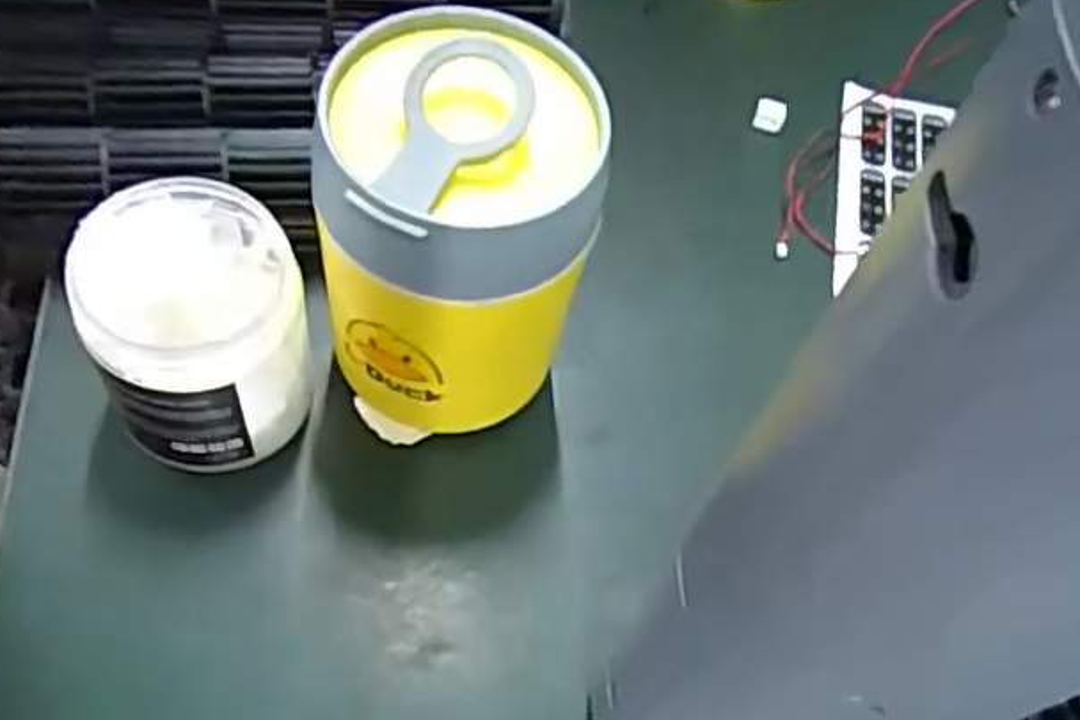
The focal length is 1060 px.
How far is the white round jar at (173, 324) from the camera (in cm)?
37.9
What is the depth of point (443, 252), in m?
0.330
